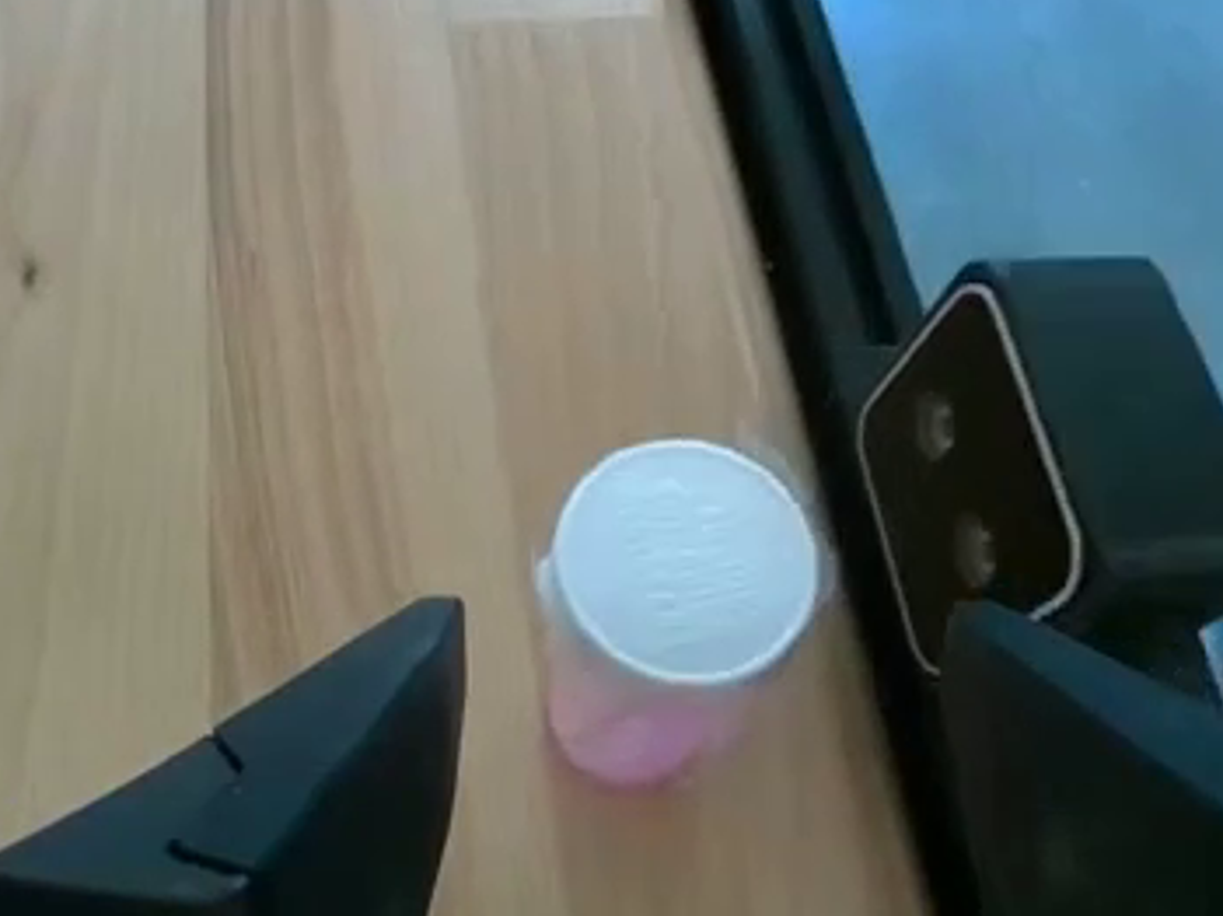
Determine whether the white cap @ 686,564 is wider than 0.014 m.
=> Yes
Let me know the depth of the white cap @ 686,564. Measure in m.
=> 0.114 m
